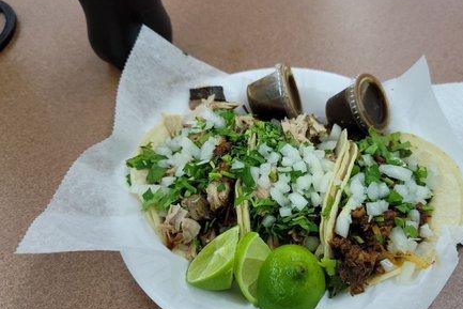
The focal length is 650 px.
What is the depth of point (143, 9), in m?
0.608
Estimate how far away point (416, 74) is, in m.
0.548
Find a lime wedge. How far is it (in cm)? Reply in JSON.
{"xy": [249, 264], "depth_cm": 42.9}
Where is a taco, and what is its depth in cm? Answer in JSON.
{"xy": [389, 210], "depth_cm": 46.9}
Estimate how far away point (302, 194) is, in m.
0.475
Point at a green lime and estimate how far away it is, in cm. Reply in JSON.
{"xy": [290, 281], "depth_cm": 40.0}
